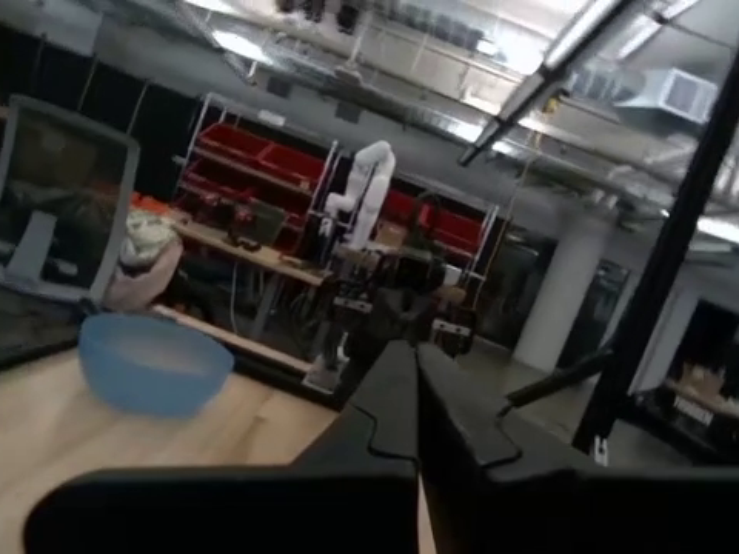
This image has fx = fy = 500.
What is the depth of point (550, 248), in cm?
474.1
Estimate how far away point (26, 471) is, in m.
0.390
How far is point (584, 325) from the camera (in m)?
4.731
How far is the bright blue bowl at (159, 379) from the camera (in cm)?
51.0
